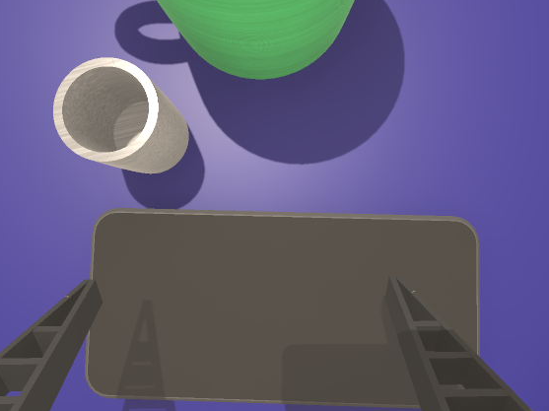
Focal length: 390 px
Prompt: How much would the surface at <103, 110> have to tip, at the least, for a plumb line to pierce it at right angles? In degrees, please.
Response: Approximately 89 degrees.

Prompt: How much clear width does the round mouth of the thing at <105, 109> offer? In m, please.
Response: Approximately 0.028 metres.

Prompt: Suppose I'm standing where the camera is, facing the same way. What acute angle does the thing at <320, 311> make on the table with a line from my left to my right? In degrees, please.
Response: Approximately 1 degree.

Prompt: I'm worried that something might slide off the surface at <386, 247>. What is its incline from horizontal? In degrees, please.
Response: Approximately 0 degrees.

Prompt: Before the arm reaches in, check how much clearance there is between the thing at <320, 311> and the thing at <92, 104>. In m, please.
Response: Approximately 0.014 metres.

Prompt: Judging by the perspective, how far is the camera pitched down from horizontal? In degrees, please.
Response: Approximately 88 degrees.

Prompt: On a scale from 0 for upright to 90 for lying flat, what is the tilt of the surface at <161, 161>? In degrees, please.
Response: Approximately 1 degree.

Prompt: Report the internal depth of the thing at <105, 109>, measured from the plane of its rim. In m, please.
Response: Approximately 0.036 metres.

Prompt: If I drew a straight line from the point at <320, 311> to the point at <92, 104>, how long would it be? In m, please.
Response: Approximately 0.115 metres.

